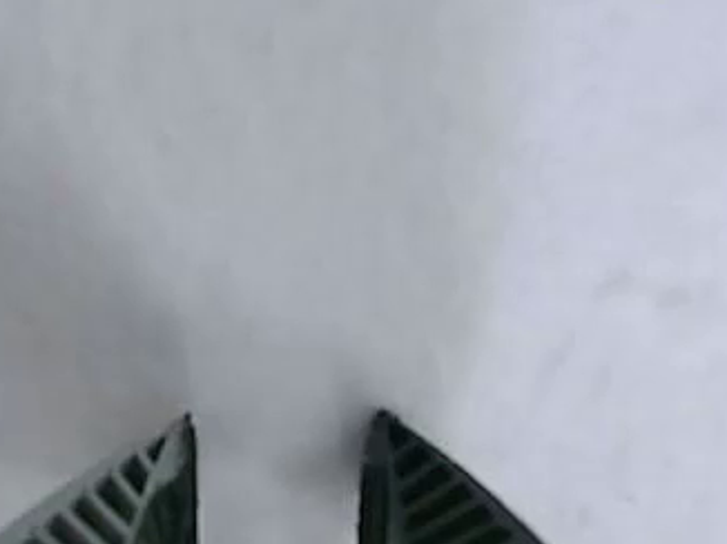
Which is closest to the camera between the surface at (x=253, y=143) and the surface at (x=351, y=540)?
the surface at (x=253, y=143)
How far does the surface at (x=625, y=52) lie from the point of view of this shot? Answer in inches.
4.6 inches
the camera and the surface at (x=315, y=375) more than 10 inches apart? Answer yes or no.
no
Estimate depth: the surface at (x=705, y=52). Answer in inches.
4.6 inches
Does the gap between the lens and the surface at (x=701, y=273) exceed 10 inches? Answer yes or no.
no
